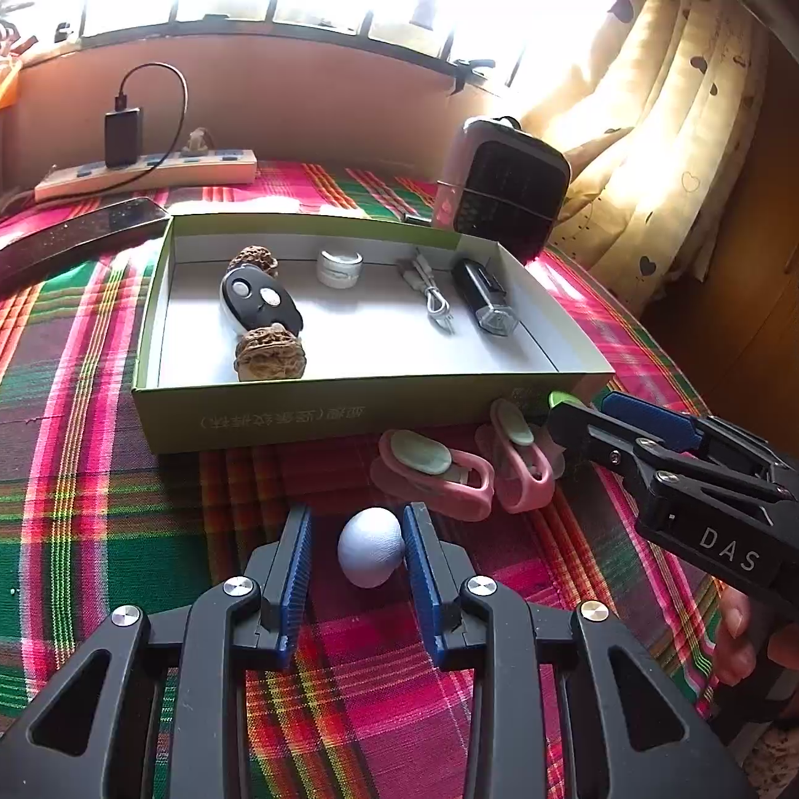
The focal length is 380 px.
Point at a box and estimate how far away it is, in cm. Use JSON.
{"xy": [442, 384], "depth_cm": 14.1}
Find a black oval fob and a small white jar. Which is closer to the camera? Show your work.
Black oval fob: at (254, 298), depth ≈ 16.3 cm
Small white jar: at (340, 270), depth ≈ 21.2 cm
Depths: 16.3 < 21.2
Closer: black oval fob
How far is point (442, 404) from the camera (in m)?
0.151
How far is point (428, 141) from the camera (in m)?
0.481
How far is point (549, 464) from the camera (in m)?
0.138
